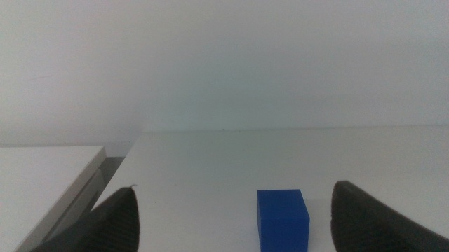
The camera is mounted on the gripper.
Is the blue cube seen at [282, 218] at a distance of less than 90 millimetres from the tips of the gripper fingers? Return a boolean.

False

